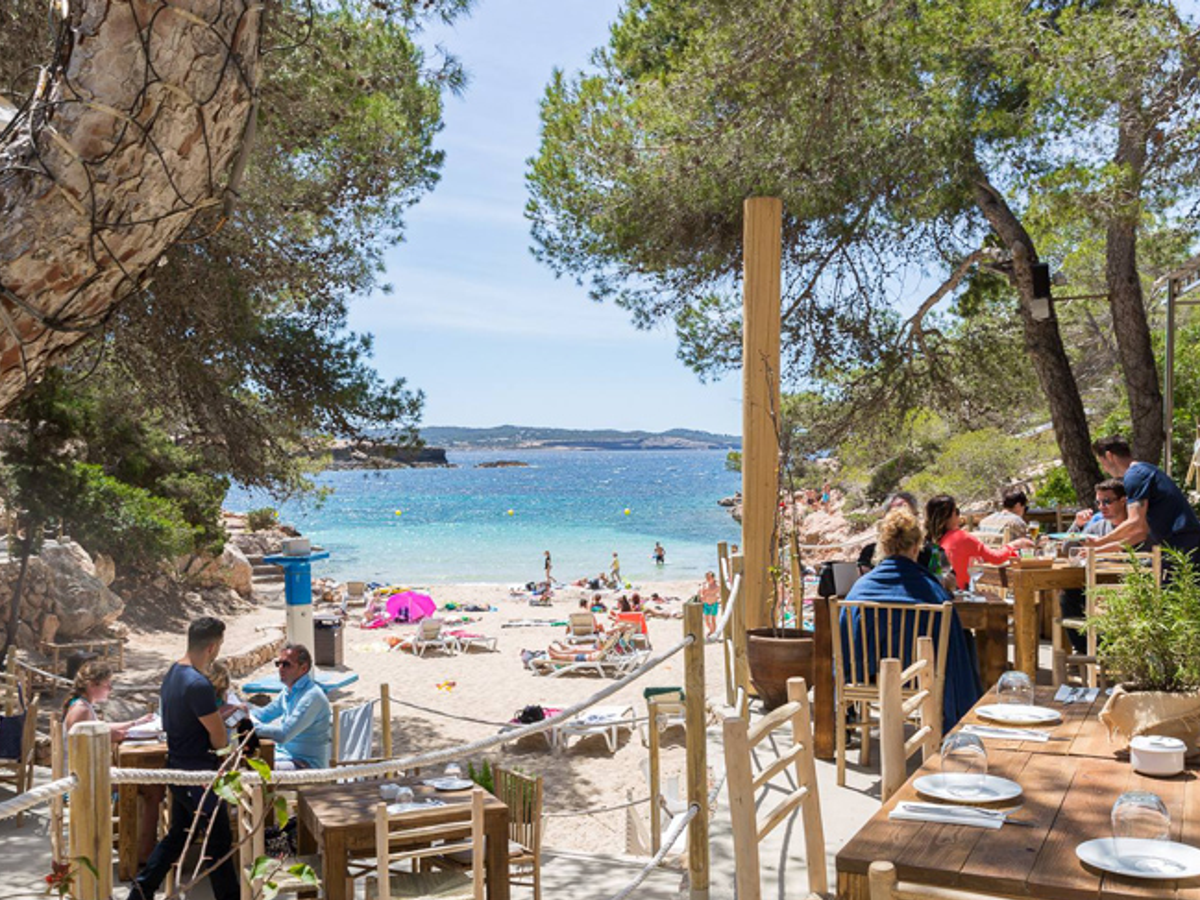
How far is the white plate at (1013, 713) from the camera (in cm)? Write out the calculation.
Edges: (975, 712), (1061, 716)
Actual span ~ 23.1 cm
Span in pixels = sqrt((1061 - 975)**2 + (716 - 712)**2) = 86 px
Focal length ~ 1220 px
Depth = focal length * actual span / span in pixels = 1220 * 23.1 / 86 = 327.7 cm
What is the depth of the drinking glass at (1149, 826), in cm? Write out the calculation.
Edges: (1145, 790), (1145, 868)
Actual span ~ 14.2 cm
Span in pixels = 868 - 790 = 78 px
Depth = focal length * actual span / span in pixels = 1220 * 14.2 / 78 = 222.1 cm
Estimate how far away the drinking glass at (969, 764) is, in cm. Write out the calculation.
Edges: (964, 731), (964, 800)
Actual span ~ 15.3 cm
Span in pixels = 800 - 731 = 69 px
Depth = focal length * actual span / span in pixels = 1220 * 15.3 / 69 = 270.5 cm
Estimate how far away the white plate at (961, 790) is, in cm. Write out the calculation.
Edges: (912, 787), (1022, 791)
Actual span ~ 23.0 cm
Span in pixels = sqrt((1022 - 912)**2 + (791 - 787)**2) = 110 px
Depth = focal length * actual span / span in pixels = 1220 * 23.0 / 110 = 255.1 cm
